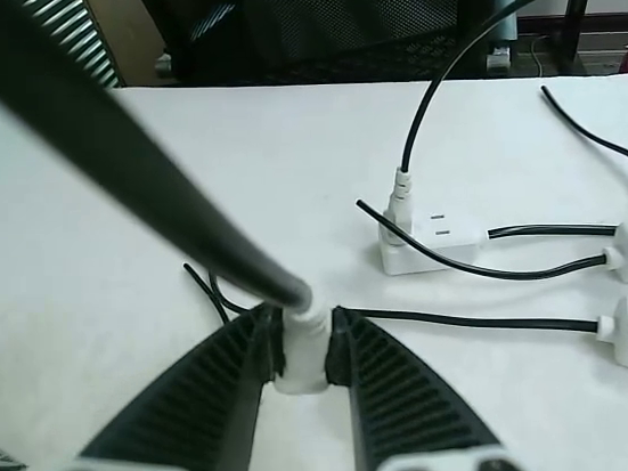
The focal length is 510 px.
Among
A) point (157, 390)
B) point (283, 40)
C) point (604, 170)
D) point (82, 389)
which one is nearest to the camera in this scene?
point (157, 390)

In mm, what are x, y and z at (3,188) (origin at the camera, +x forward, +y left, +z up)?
(374, 221, 33)

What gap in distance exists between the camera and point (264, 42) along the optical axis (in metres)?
0.747

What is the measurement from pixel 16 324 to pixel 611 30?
7.138 feet

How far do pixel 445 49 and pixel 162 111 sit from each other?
430 millimetres

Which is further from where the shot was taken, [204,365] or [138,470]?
[204,365]

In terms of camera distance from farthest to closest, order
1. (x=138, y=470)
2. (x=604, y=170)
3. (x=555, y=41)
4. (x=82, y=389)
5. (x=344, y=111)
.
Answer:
(x=555, y=41) → (x=344, y=111) → (x=604, y=170) → (x=82, y=389) → (x=138, y=470)

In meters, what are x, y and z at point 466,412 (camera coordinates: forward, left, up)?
(0.091, -0.027, -0.032)

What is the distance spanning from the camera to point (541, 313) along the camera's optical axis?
250 millimetres

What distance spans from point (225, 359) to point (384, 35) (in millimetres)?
667

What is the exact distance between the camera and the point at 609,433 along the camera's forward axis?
0.205 m

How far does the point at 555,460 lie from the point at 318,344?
13.6 centimetres

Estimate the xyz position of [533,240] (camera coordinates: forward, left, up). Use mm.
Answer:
(285, -123, -3)

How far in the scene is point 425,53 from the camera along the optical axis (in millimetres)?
707

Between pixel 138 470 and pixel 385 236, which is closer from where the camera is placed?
pixel 138 470

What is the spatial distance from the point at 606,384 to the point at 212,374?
19.1 cm

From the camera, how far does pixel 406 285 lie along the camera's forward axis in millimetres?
271

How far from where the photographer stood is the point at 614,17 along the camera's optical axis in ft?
6.055

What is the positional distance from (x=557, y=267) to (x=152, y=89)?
14.50 inches

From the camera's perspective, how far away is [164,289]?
0.943ft

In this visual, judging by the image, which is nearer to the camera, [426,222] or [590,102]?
[426,222]

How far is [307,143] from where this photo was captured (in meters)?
0.379

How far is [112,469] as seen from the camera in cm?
7.5
